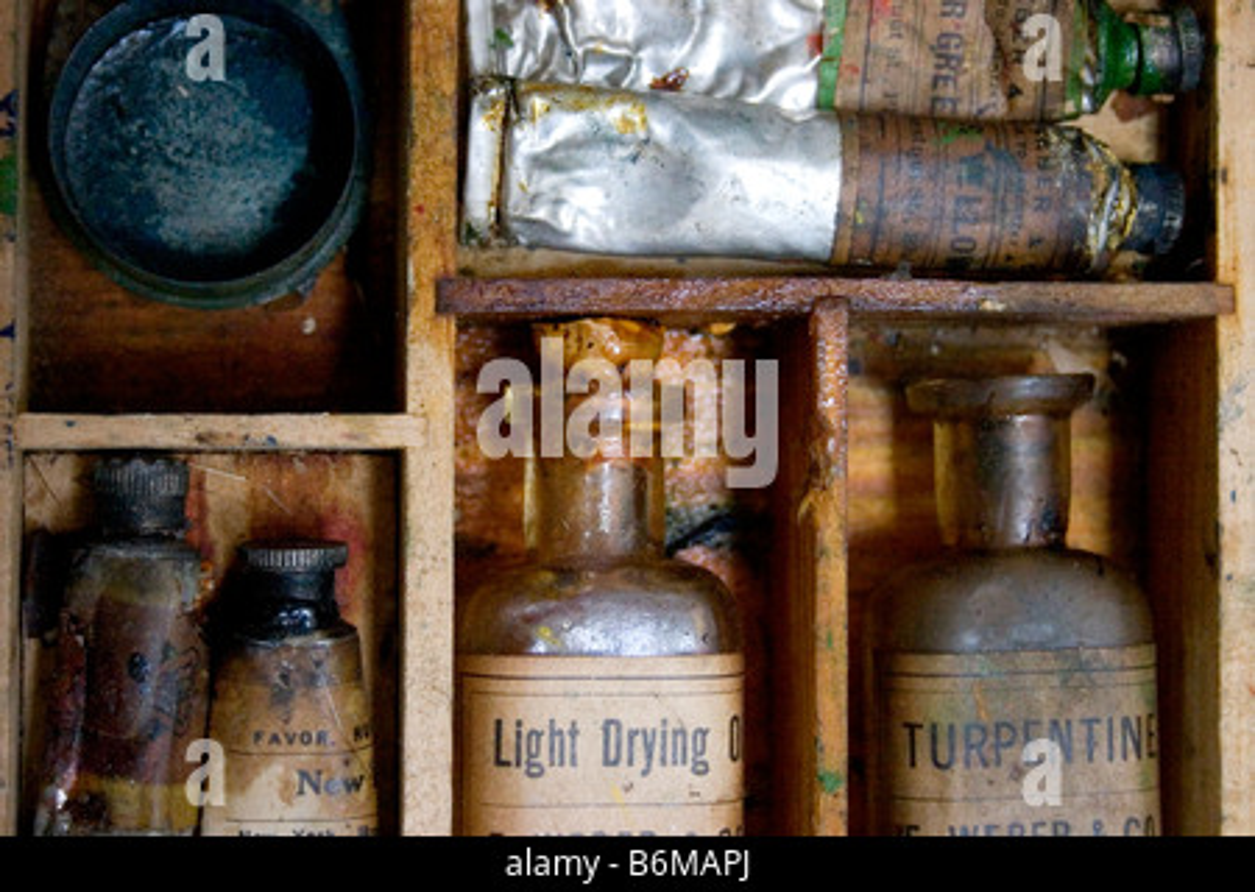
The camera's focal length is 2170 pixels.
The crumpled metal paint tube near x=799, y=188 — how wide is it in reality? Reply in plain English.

Just about 2.1 cm.

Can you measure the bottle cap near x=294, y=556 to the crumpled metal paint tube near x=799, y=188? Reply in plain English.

They're about 9.4 cm apart.

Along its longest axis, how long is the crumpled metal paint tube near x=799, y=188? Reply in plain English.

10.9 cm end to end.

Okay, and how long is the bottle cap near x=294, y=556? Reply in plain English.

Best guess, 1.5 cm.

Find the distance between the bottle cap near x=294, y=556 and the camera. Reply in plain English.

Roughly 31.6 cm from the viewpoint.

